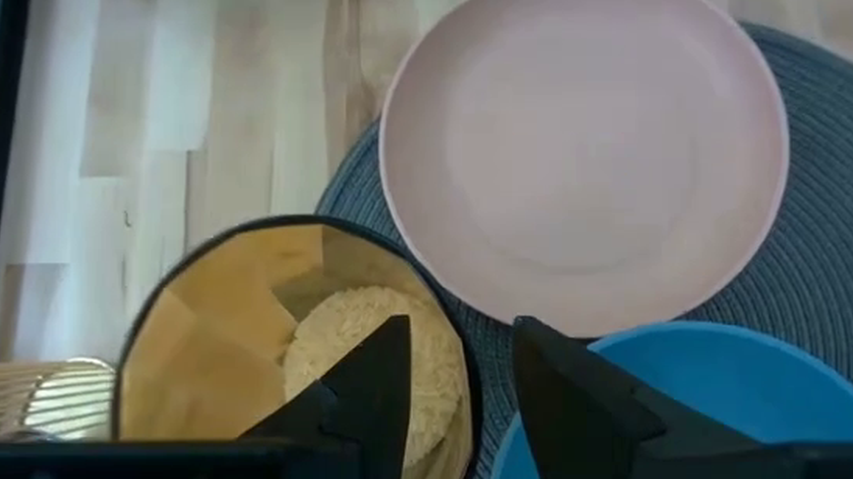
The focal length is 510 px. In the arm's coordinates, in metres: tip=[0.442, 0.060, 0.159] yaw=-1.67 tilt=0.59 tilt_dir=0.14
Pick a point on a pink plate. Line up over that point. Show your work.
Pink plate: at (584, 150)
Spot straight below the gripper: (487, 353)
Gap right in the image ~ 0.055 m
Gap up in the image ~ 0.105 m
Image right, in the arm's axes = (cos(yaw), sin(yaw)) = (cos(-1.67), sin(-1.67)) = (-0.099, -0.995)
Image up, in the arm's axes = (-sin(yaw), cos(yaw)) = (0.995, -0.099)
Move = gap right * image right + gap up * image up = 0.055 * (-0.099, -0.995) + 0.105 * (0.995, -0.099) = (0.099, -0.065) m
Target = tip + move = (0.442, 0.060) + (0.099, -0.065) = (0.541, -0.005) m
Length of the move = sqrt(0.099**2 + (-0.065)**2) = 0.118 m
Lined up before the move (within 0.02 m)? 0.118 >= 0.02, so no
